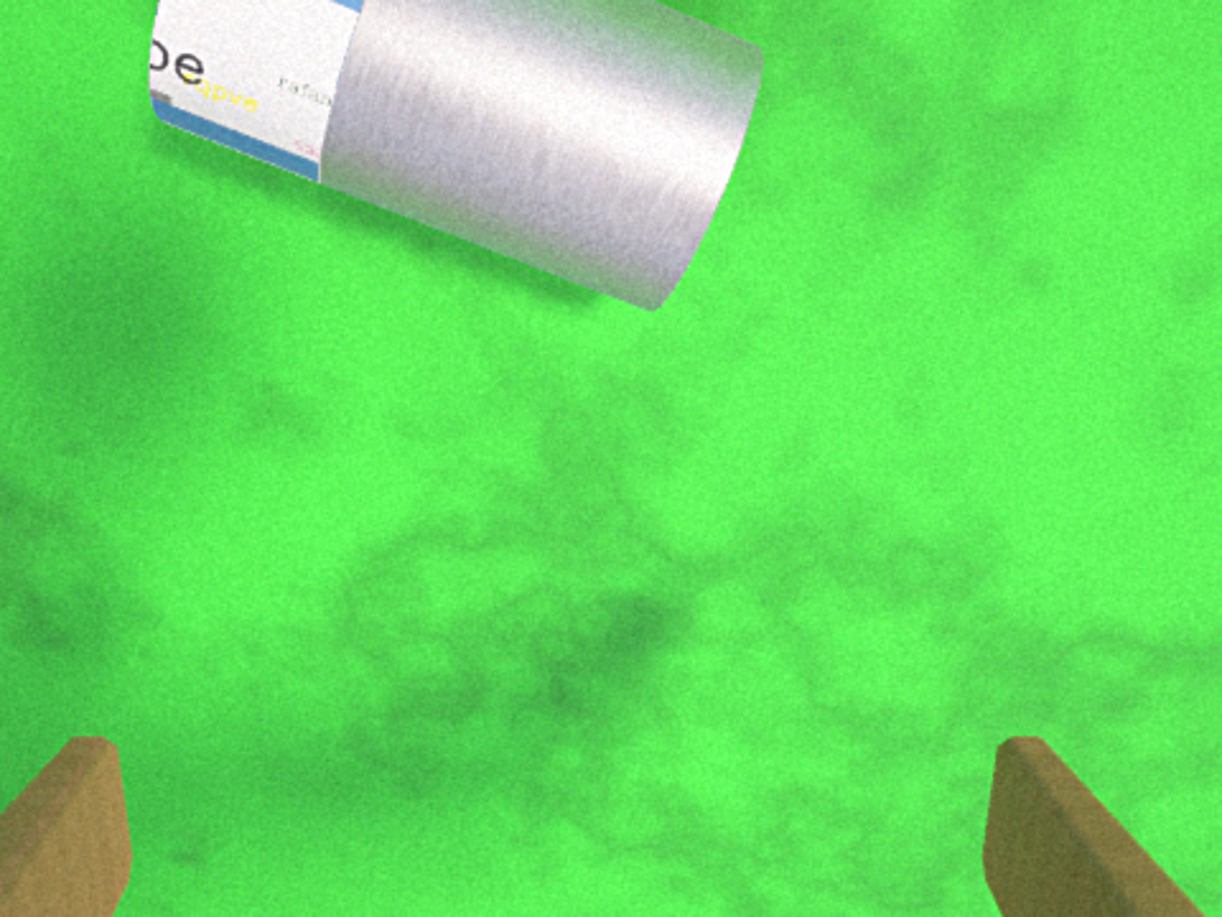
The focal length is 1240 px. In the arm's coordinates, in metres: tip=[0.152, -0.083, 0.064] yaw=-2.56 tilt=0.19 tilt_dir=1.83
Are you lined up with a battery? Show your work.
Battery: pixel (482, 118)
Where the gripper would land: (592, 413)
Gap right in the image ≈ -0.011 m
Gap up in the image ≈ 0.052 m
Image right, in the arm's axes = (cos(yaw), sin(yaw)) = (cos(-2.56), sin(-2.56)) = (-0.836, -0.549)
Image up, in the arm's axes = (-sin(yaw), cos(yaw)) = (0.549, -0.836)
Move = gap right * image right + gap up * image up = -0.011 * (-0.836, -0.549) + 0.052 * (0.549, -0.836) = (0.038, -0.037) m
New position = tip + move = (0.152, -0.083) + (0.038, -0.037) = (0.190, -0.120) m
Distance to move = sqrt(0.038^2 + (-0.037)^2) = 0.053 m
Lined up (within 0.02 m)? 0.053 >= 0.02, so no
